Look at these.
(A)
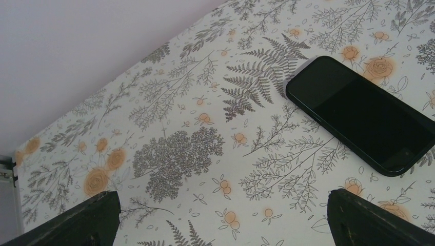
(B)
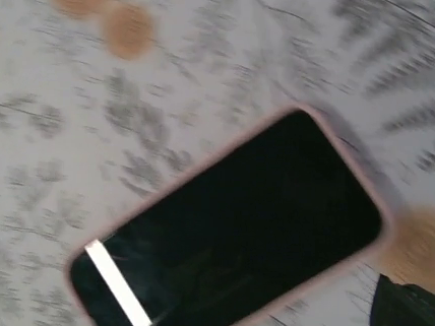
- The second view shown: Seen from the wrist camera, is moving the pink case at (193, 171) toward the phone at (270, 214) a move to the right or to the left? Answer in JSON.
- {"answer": "right"}
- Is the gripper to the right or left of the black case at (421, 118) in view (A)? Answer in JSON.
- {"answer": "left"}
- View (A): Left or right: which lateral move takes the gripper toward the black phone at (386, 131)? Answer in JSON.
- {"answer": "right"}
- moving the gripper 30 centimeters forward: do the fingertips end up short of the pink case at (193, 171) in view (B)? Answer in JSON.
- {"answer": false}
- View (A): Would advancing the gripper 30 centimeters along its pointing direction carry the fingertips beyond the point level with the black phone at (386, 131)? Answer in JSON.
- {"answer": true}
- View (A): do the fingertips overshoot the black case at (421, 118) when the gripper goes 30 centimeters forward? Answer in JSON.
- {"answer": true}
